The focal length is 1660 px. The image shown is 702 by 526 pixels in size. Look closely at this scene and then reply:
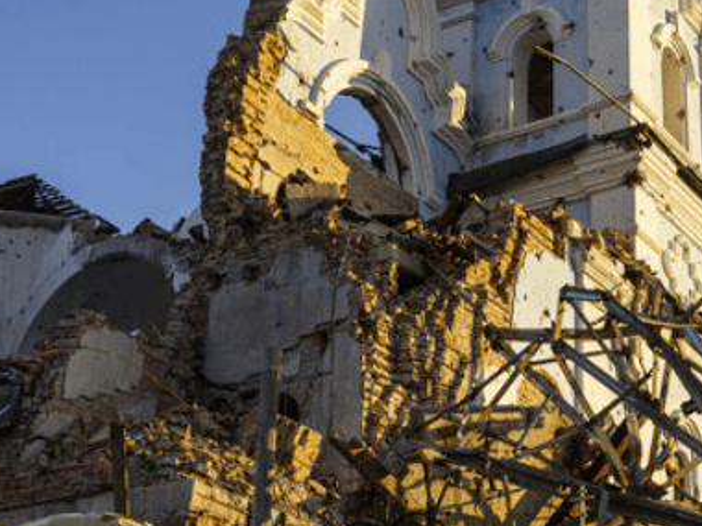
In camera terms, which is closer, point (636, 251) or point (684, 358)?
point (684, 358)

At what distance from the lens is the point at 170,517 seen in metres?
12.2

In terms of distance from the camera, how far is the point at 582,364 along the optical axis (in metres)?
12.1

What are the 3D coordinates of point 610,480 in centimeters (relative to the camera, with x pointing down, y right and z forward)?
(192, 229, 1450)

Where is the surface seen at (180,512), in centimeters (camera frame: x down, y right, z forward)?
(180, -122, 1216)

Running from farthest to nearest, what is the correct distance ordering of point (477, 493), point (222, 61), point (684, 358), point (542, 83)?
point (542, 83) > point (222, 61) > point (477, 493) > point (684, 358)

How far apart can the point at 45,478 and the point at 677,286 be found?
42.3 ft

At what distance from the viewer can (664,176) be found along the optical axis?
24.8 meters

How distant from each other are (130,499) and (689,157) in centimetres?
1585

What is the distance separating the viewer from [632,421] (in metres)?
18.0

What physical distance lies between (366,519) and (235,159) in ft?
19.0

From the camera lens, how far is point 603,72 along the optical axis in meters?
25.8

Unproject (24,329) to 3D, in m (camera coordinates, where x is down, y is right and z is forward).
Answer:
(0.94, -4.59, 23.99)

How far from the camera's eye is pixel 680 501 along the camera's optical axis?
15841mm

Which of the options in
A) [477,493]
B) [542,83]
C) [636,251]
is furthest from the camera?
[542,83]

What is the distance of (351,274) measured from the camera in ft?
52.8

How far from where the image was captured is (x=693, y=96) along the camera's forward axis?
27.8 metres

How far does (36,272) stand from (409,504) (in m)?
12.0

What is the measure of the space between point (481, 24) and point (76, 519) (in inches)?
779

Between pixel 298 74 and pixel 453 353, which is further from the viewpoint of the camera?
pixel 298 74

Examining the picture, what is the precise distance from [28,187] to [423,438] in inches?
523

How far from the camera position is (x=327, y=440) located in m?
14.5
